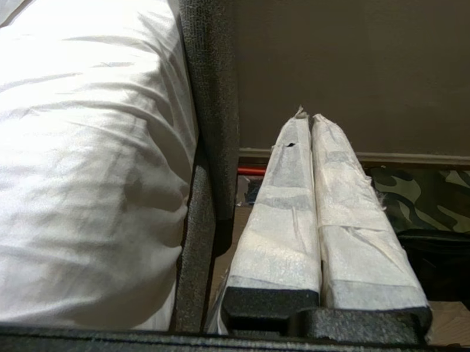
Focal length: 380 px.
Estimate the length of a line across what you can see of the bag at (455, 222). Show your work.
True size ≈ 27.1 cm
Edges: (451, 300), (458, 171)
Size in pixels = sqrt((458 - 451)^2 + (300 - 171)^2) = 129 px
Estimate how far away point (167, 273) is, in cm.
40.2
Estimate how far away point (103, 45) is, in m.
0.39
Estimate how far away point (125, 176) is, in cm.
31.3
